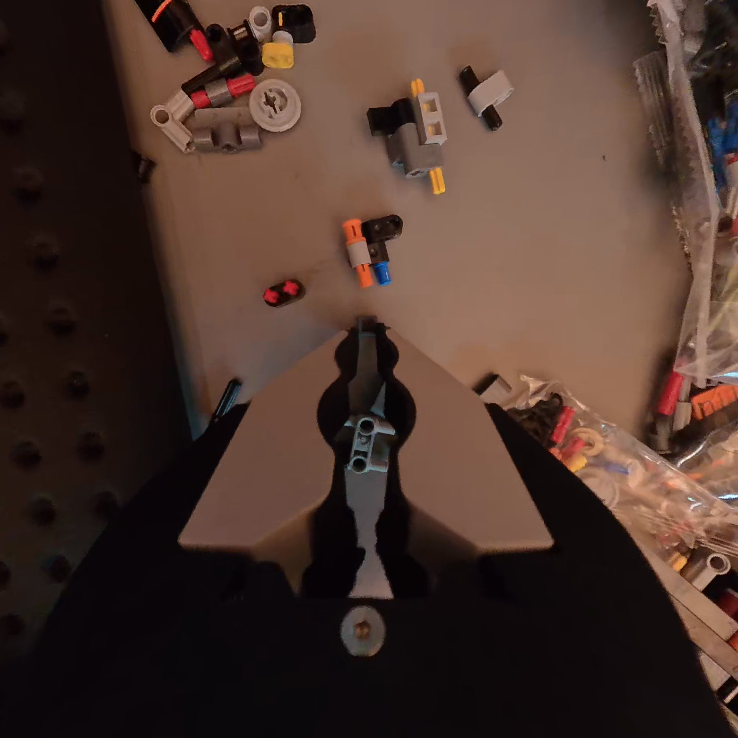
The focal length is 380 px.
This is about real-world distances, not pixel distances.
What distance is there between point (45, 61) and point (51, 442)? A rough figure will do.
Answer:
About 12 centimeters.
Depth reading at point (150, 351)? A rough figure will do.
Answer:
Roughly 14 centimeters from the viewpoint.
Where along the depth axis is point (45, 61), counting from the camera? A rough figure will do.
Answer:
It's 12 centimeters away.
I'm trying to figure out if point (214, 90) or point (309, 438) is closer to the camera. Which?
Answer:
Point (309, 438) is nearer.
How far away from the viewer does point (51, 442) sit? A rough figure will do.
Answer:
About 13 centimeters from the camera.
Tell me the distance between the camera and point (298, 532). A rough figure will do.
Answer:
The camera is 7 centimeters from point (298, 532).
In this picture, how far from the camera is point (531, 400)? A rough figure will do.
Answer:
15 centimeters or so.
Point (298, 532) and point (531, 400): distance? A rough figure will do.
Answer:
Just about 12 centimeters.
